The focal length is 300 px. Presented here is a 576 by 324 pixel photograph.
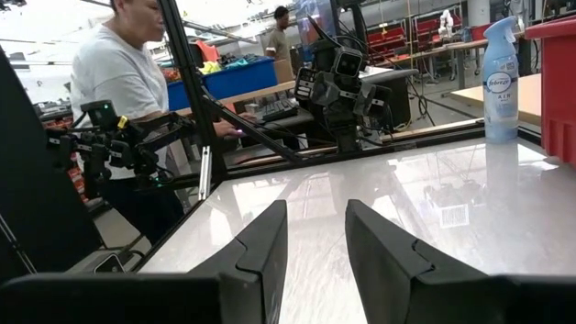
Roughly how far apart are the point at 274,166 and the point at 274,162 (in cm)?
3.0

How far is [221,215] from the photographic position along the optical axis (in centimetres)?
65.1

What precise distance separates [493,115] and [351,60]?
1.039ft

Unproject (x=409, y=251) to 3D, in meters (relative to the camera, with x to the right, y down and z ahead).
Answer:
(0.028, 0.020, 0.068)

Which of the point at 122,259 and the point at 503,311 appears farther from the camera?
the point at 122,259

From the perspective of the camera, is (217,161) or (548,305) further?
(217,161)

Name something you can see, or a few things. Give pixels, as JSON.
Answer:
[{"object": "person", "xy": [121, 106]}]

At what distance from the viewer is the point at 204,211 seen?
2.271ft

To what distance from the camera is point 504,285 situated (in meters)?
0.037

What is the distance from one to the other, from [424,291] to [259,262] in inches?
1.27

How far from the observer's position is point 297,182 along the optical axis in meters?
0.722

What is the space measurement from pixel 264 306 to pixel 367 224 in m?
0.036

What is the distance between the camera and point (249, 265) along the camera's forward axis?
6.1cm

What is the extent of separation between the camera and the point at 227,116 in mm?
798

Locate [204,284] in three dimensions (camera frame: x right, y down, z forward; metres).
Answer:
(-0.010, 0.015, 0.035)

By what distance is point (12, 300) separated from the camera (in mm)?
36

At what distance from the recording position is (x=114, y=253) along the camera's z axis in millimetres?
464

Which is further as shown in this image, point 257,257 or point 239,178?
point 239,178
